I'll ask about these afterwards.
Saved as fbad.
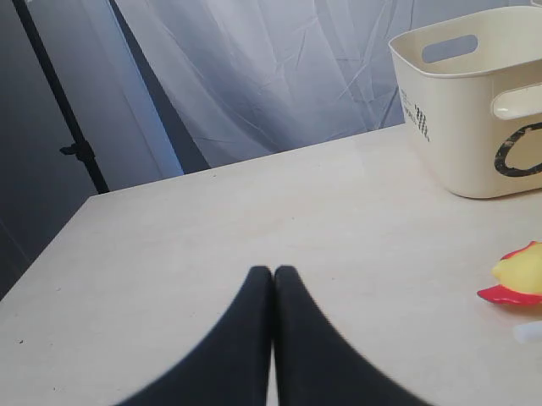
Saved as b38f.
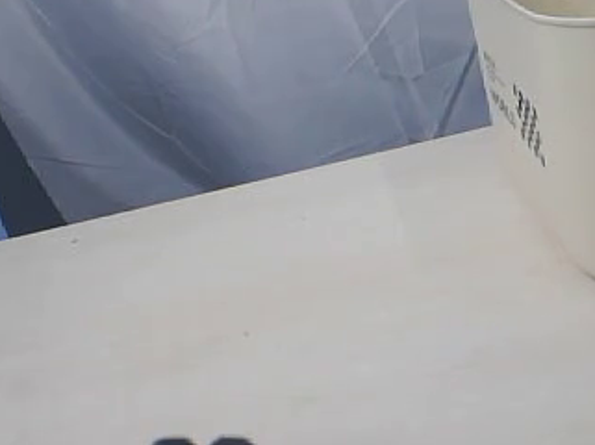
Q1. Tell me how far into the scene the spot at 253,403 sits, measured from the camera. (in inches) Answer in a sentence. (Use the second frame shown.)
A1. The camera is separated from the spot at 253,403 by 18.2 inches.

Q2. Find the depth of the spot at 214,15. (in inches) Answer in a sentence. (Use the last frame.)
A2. The spot at 214,15 is at a depth of 32.6 inches.

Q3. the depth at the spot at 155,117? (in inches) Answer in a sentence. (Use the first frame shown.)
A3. Along the camera's viewing axis, the spot at 155,117 is 40.4 inches out.

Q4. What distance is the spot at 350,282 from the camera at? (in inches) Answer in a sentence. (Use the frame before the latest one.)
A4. Measured from the camera, the spot at 350,282 is 15.6 inches away.

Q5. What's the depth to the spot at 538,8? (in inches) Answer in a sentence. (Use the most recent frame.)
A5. The distance from the camera to the spot at 538,8 is 24.7 inches.

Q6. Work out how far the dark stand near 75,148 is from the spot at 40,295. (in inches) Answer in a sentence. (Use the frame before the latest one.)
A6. The actual distance between the dark stand near 75,148 and the spot at 40,295 is close to 14.9 inches.

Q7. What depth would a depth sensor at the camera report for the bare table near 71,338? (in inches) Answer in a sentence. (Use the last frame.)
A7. Along the camera's viewing axis, the bare table near 71,338 is 21.9 inches out.

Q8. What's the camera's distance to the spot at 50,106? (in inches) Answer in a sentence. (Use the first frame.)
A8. The camera depth at the spot at 50,106 is 41.0 inches.

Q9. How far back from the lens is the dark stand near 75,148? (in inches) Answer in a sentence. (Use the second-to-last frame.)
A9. Measured from the camera, the dark stand near 75,148 is 32.5 inches away.

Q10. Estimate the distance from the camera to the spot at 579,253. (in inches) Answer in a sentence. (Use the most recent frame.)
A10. The spot at 579,253 has a depth from the camera of 19.3 inches.

